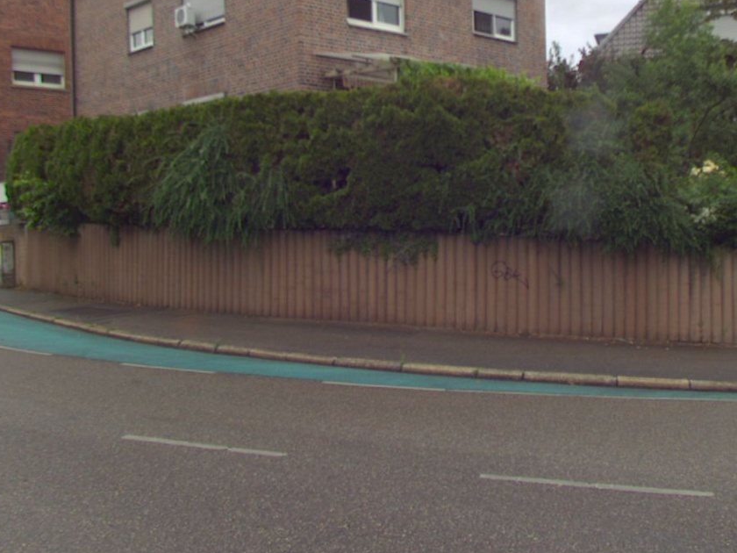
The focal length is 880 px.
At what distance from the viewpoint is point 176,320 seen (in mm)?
16427

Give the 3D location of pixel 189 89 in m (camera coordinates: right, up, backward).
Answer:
(-4.28, 4.36, -20.99)

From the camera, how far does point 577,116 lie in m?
13.9

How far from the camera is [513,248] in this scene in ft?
47.4

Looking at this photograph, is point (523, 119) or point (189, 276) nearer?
point (523, 119)

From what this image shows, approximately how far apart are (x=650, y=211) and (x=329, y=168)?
5377mm

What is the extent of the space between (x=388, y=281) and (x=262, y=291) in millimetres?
2500

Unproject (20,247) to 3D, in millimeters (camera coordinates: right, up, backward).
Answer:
(-8703, 734, -22459)

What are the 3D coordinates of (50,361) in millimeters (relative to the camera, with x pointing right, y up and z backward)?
(-4249, -1095, -12090)

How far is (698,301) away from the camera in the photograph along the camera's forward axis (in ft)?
45.9

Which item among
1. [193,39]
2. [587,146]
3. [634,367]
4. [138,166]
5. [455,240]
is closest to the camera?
[634,367]

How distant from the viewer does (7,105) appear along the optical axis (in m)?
30.0

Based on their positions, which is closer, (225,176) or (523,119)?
(523,119)

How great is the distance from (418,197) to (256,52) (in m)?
6.56

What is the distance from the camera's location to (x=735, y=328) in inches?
550

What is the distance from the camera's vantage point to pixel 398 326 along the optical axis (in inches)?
593

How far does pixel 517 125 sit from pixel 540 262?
7.32 ft

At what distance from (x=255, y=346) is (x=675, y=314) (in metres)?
6.70

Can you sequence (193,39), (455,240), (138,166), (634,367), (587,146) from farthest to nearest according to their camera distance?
1. (193,39)
2. (138,166)
3. (455,240)
4. (587,146)
5. (634,367)

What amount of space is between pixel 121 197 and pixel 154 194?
1.05 metres

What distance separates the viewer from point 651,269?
46.1ft

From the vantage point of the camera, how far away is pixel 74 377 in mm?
10601

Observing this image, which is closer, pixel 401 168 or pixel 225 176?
pixel 401 168
